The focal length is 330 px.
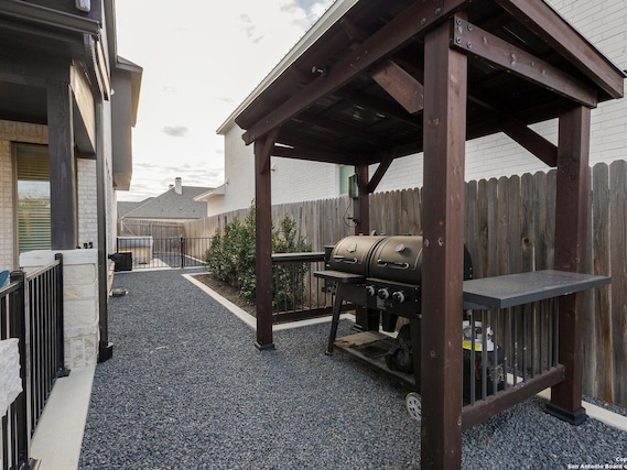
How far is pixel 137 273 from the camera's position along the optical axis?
1029 cm

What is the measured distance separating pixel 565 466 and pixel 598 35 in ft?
15.8

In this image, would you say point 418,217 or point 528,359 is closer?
point 528,359

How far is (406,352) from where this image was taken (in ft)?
9.60

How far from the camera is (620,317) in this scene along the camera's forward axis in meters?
2.61

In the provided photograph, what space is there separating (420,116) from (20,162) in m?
5.53

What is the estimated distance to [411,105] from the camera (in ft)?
6.21

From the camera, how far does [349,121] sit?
12.2 feet

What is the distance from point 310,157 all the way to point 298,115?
1.44m

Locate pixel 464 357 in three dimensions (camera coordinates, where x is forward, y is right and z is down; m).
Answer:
(2.66, 1.20, 0.97)

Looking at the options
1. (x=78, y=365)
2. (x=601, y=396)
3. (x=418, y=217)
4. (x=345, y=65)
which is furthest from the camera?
(x=418, y=217)

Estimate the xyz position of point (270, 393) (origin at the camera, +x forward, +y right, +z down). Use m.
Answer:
(2.83, -0.37, 1.35)

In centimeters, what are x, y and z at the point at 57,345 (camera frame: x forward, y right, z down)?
(310, -241, 104)

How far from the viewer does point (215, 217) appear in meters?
12.8

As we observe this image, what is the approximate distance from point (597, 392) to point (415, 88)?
287cm

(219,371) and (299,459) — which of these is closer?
(299,459)

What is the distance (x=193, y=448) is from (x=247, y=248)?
4.65 metres

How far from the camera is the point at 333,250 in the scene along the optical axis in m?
3.96

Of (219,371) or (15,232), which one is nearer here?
(219,371)

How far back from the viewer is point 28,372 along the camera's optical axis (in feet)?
6.95

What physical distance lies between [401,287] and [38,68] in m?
3.72

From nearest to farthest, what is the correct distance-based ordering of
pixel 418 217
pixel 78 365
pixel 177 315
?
1. pixel 78 365
2. pixel 418 217
3. pixel 177 315

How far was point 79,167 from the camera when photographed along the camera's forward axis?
5419mm
